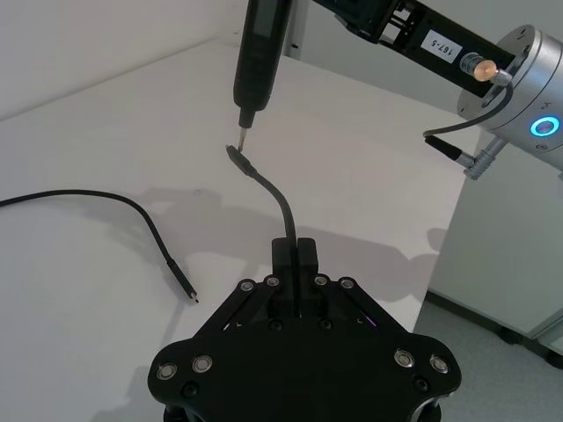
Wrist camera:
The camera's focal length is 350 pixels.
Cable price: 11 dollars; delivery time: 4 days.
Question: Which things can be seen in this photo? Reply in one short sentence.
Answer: A black gripper, dark cables, a white tabletop, a black pen-like tool and part of a silver robot arm are in view.

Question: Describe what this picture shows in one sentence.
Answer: A black gripper holds a dark cable over a white surface while a black tool with a thin metal tip reaches toward the cable's end, with part of a silver robot arm nearby.

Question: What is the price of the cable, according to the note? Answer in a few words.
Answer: 11 dollars

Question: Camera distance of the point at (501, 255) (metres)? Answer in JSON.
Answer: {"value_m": 0.858}

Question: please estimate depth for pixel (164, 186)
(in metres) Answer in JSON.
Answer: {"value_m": 0.372}

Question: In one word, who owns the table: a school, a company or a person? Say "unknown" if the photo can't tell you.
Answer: Unknown

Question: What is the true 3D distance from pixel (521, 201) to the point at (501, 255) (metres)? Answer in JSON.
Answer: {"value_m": 0.160}

